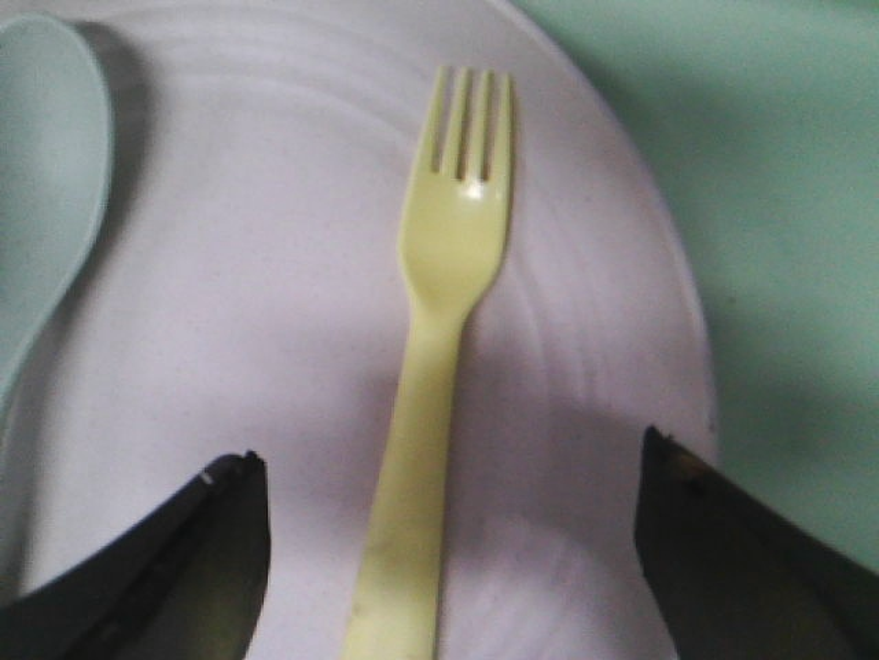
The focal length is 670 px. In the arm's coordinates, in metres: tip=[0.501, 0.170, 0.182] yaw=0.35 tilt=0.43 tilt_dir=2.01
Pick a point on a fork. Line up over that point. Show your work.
Fork: at (437, 373)
Going straight down, the gripper lands at: (459, 456)
Offset right in the picture ~ -0.005 m
Offset up in the picture ~ 0.021 m
Picture right, in the arm's axes = (cos(yaw), sin(yaw)) = (cos(0.35), sin(0.35)) = (0.939, 0.343)
Picture up, in the arm's axes = (-sin(yaw), cos(yaw)) = (-0.343, 0.939)
Move = offset right * picture right + offset up * picture up = -0.005 * (0.939, 0.343) + 0.021 * (-0.343, 0.939) = (-0.012, 0.018) m
Goal = tip + move = (0.501, 0.170) + (-0.012, 0.018) = (0.489, 0.188) m
Distance to move = sqrt((-0.012)**2 + 0.018**2) = 0.022 m
Lined up to begin with (within 0.02 m)? 0.022 >= 0.02, so no
